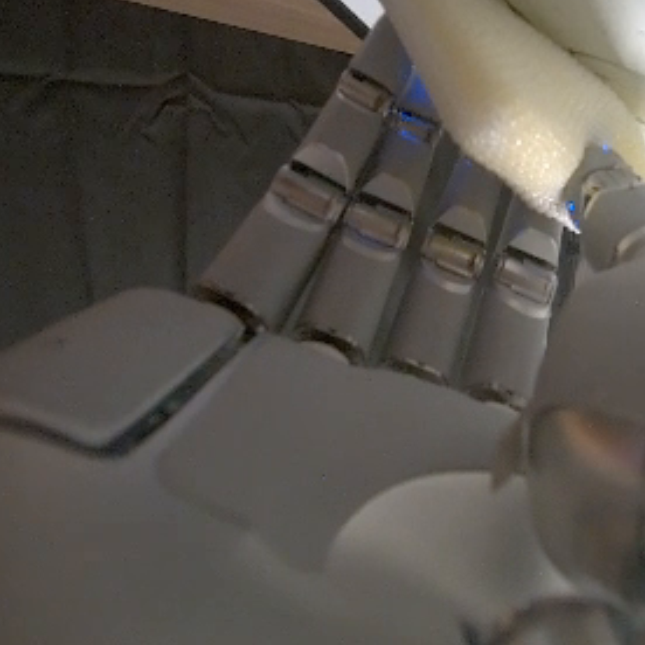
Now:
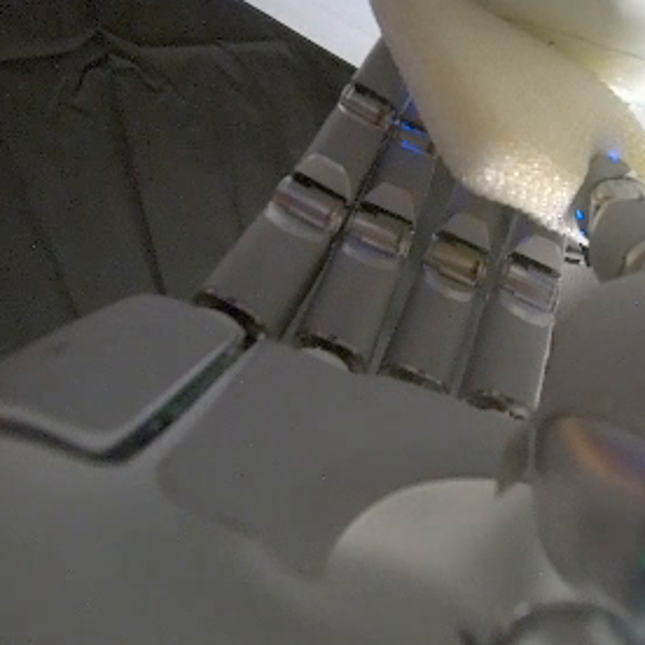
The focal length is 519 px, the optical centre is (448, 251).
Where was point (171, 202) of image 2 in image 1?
[213, 241]
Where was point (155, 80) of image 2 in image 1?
[225, 124]
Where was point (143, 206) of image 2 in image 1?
[185, 240]
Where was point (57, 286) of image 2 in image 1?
[84, 301]
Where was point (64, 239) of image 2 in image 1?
[103, 257]
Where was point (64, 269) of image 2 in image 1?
[95, 286]
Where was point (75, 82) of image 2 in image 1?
[151, 113]
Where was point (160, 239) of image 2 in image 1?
[193, 275]
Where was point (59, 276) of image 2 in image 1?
[89, 292]
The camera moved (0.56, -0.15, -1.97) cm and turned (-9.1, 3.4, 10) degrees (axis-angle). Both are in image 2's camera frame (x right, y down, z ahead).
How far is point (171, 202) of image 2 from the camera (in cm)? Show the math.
Match in image 1: (213, 241)
Lens distortion: small
Corrected for the turn = (213, 241) rotated by (9.1, -3.4, -10) degrees = (167, 202)
Disparity in x = 167 − 171 = -4 px, too small to triangulate
Estimated depth ≈ 62.5 cm
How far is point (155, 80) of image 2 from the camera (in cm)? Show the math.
Match in image 1: (225, 124)
Lens distortion: small, but non-square pixels can throw off triangulation
Estimated depth ≈ 58.7 cm
